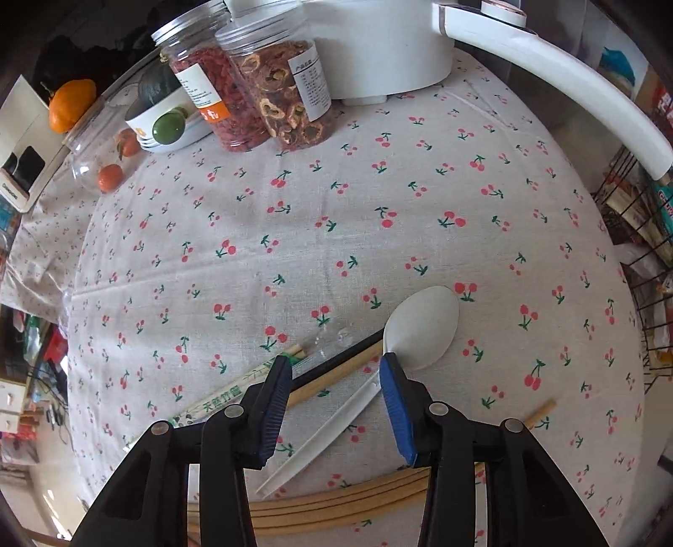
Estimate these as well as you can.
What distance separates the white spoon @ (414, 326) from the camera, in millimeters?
123 millimeters
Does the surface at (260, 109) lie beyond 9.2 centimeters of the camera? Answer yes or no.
yes
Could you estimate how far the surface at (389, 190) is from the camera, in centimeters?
15.9 centimeters
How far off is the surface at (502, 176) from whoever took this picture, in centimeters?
14.8 centimeters
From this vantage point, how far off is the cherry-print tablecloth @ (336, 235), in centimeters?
15.5 centimeters
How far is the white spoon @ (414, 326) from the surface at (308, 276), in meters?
0.067 meters
